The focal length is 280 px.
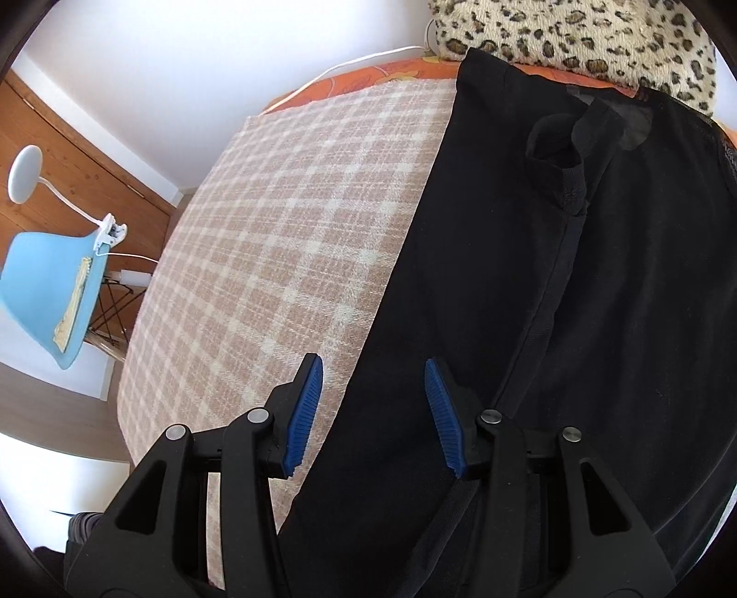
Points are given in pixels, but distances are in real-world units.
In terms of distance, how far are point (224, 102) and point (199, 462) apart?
0.803m

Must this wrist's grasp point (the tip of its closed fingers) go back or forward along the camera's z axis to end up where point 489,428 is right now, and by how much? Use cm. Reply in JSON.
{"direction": "back", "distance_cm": 5.9}

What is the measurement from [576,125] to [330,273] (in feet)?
0.690

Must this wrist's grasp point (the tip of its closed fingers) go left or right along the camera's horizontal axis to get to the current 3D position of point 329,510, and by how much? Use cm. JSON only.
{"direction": "left", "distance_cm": 2.3}

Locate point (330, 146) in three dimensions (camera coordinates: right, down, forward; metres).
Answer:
(-0.040, -0.143, 0.257)

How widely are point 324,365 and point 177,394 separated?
0.591 feet

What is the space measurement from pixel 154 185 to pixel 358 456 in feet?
5.464

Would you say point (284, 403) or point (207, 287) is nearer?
point (284, 403)

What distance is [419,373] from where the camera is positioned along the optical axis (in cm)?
13.3

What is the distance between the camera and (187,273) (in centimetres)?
29.0

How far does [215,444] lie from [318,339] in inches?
4.39

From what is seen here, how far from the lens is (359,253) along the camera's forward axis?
0.620ft

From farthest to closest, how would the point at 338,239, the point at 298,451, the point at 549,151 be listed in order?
the point at 338,239 > the point at 549,151 > the point at 298,451

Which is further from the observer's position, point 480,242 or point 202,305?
point 202,305

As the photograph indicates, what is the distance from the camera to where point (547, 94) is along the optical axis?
0.161m

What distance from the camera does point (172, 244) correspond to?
1.148 ft

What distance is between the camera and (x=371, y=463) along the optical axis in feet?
0.418

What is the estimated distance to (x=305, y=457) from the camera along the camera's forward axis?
147mm

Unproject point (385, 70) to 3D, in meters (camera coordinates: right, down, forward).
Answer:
(0.021, -0.299, 0.302)

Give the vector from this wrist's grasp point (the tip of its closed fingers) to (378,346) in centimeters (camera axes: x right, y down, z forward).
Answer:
(0.3, -0.6, 1.9)

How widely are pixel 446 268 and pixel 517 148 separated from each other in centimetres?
10.1

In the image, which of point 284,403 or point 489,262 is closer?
point 284,403

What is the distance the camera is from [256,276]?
22.6 centimetres

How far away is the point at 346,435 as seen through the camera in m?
0.135

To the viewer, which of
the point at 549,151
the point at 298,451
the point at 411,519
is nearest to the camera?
the point at 298,451

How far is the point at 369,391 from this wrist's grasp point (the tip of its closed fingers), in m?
0.020

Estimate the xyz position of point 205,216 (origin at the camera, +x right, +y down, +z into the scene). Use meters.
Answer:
(-0.219, -0.097, 0.324)
